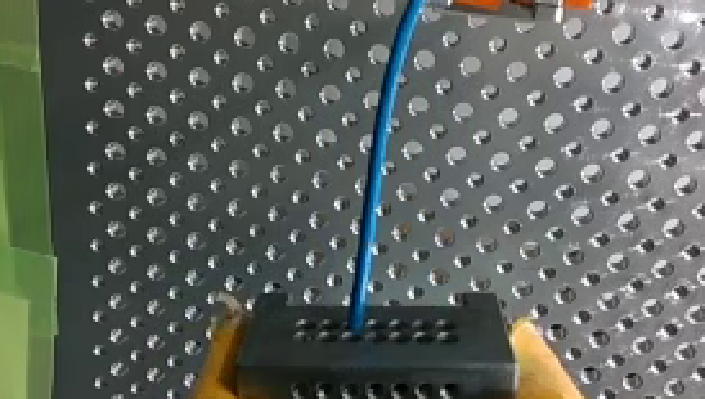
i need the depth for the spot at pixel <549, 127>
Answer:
34.4 cm.
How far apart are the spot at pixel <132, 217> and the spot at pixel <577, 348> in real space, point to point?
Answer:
22.7 cm.
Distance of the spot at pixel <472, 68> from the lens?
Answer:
33.9 cm.
